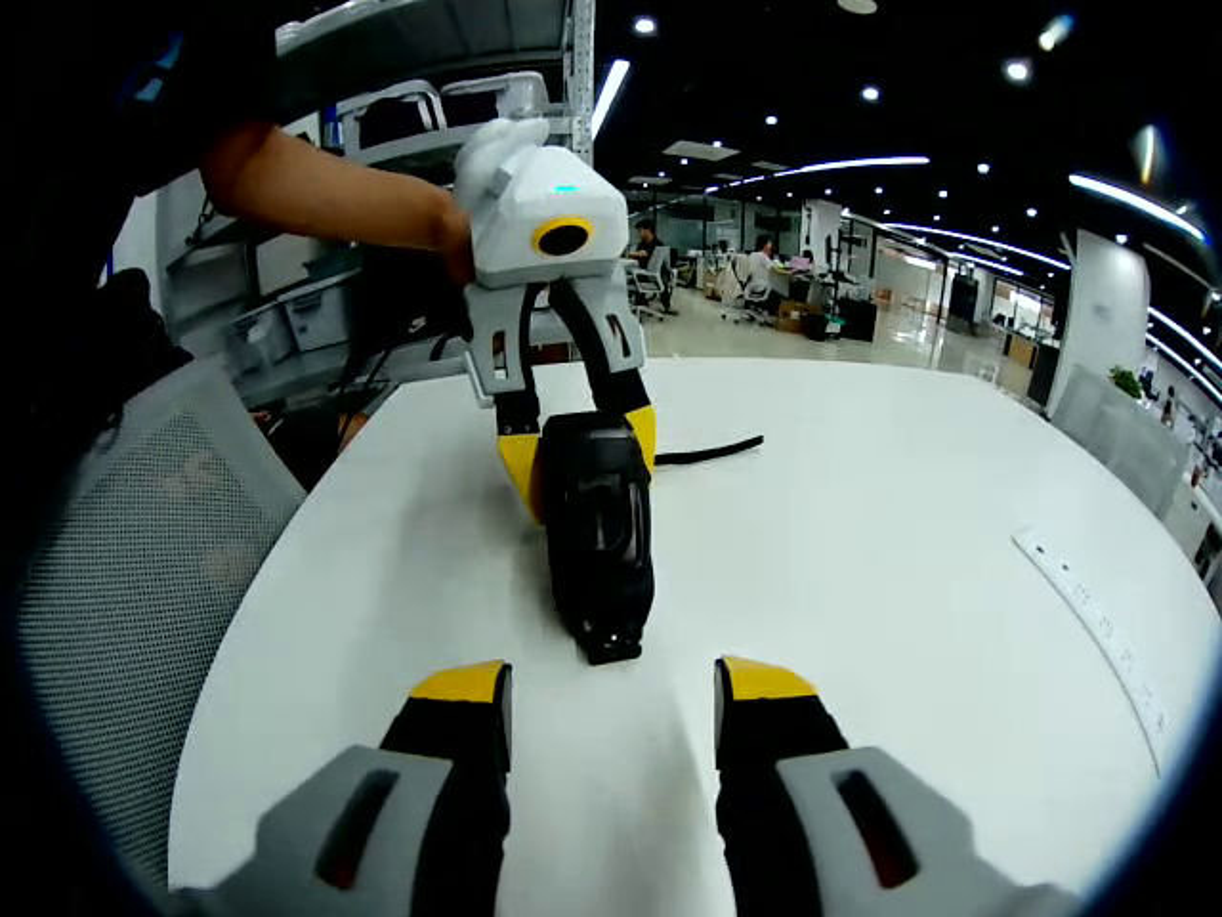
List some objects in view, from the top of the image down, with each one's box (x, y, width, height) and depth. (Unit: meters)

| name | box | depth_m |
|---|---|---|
| white office chair | [722, 254, 49, 71] | 4.478 |
| clear plastic bin | [277, 269, 82, 83] | 1.001 |
| cardboard box | [775, 300, 46, 34] | 4.142 |
| metal shelf | [233, 309, 340, 98] | 0.887 |

